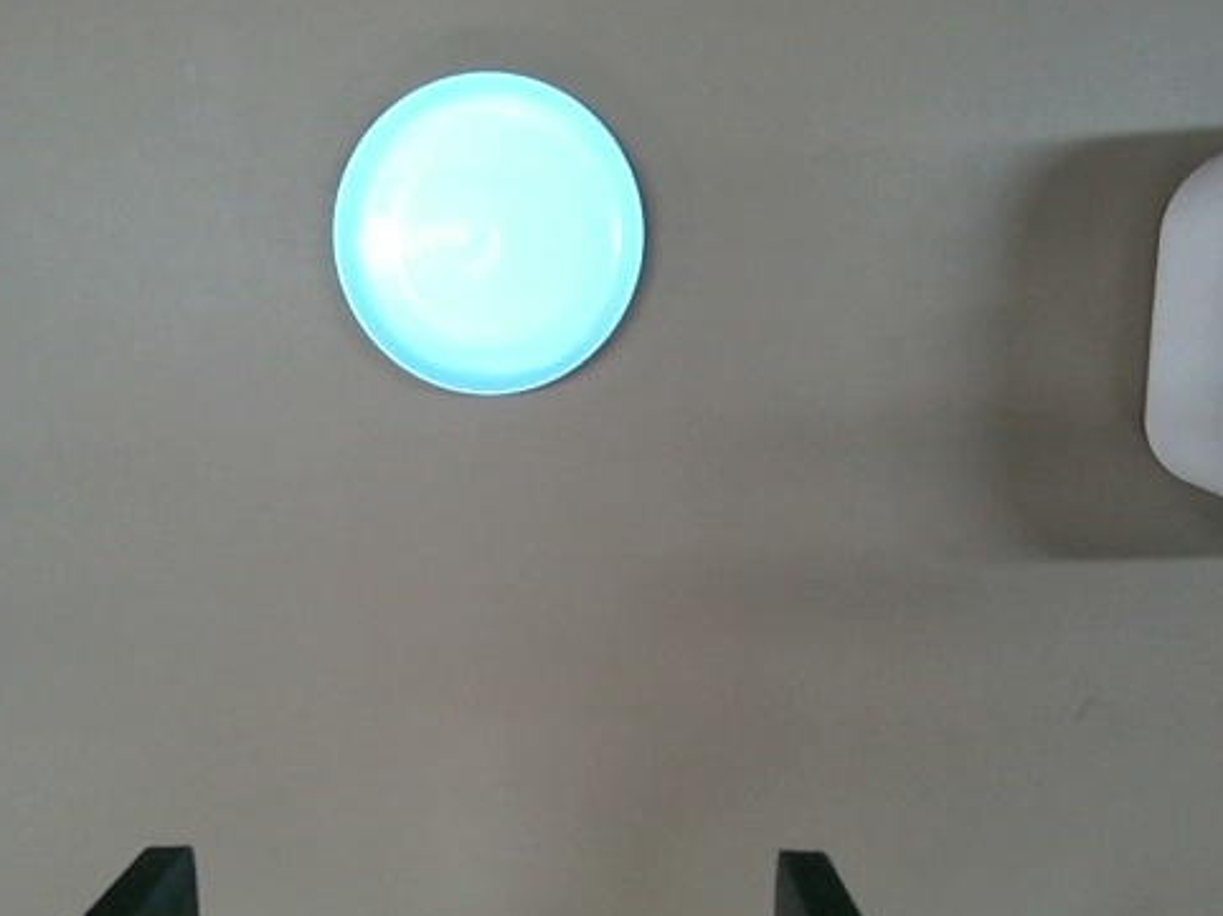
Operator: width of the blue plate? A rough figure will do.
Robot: around 7 inches
